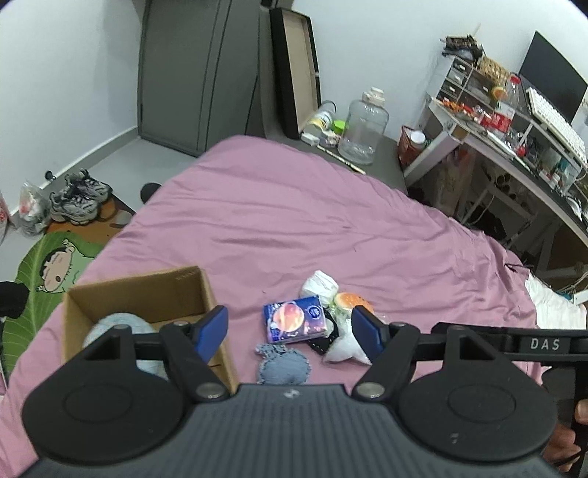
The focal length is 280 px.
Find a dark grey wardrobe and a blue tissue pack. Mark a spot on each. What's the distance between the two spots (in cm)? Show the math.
Dark grey wardrobe: at (199, 85), depth: about 109.7 cm
Blue tissue pack: at (298, 319), depth: about 32.3 cm
Gap in the image plane: about 96.7 cm
Depth gap = 109.7 - 32.3 = 77.4 cm
Distance = sqrt(gap in the image plane^2 + depth gap^2) = sqrt(96.7^2 + 77.4^2) = 123.9 cm
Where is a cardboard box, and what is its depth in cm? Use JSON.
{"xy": [162, 298], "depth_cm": 26.6}
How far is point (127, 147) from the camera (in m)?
1.28
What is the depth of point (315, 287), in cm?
36.2
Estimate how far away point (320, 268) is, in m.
0.42
